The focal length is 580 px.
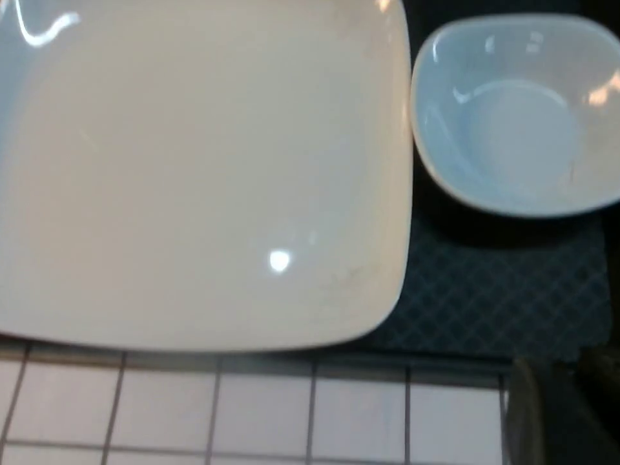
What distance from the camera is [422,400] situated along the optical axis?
29.4cm

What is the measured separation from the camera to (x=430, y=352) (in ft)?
0.965

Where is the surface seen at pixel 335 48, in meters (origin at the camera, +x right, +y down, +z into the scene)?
(0.016, -0.113, 0.361)

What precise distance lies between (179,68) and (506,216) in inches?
8.27

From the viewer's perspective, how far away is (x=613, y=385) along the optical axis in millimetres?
91

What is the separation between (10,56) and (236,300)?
0.195m

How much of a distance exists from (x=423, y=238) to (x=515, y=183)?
6.1 cm

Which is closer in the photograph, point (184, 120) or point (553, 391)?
point (553, 391)

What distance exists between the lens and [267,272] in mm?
313

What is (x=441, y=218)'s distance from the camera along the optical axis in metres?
0.322

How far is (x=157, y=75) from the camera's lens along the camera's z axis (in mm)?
358

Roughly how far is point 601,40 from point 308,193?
185 mm

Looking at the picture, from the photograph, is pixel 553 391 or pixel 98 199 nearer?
pixel 553 391

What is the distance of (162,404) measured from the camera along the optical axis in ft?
0.981

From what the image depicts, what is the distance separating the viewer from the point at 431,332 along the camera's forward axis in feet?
0.983

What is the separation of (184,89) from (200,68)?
1.7 cm

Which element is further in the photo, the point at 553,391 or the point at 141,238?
the point at 141,238

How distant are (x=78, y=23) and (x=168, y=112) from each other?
0.266 feet

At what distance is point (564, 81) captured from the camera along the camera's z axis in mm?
335

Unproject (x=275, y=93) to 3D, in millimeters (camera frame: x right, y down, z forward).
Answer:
(-20, -83, 355)

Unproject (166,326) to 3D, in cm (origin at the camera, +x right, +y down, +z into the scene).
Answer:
(-7.2, 4.8, 30.4)
